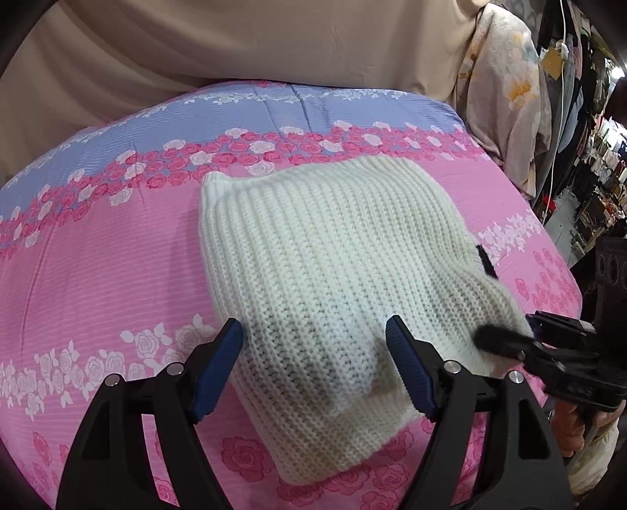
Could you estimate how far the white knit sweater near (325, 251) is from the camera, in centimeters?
15.1 centimeters
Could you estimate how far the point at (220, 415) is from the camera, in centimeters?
13.6 centimeters
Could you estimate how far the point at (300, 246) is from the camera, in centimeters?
14.9 centimeters
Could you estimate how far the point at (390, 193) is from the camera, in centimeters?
18.4 centimeters
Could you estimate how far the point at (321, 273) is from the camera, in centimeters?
14.2 centimeters
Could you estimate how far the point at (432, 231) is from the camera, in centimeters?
17.4 centimeters
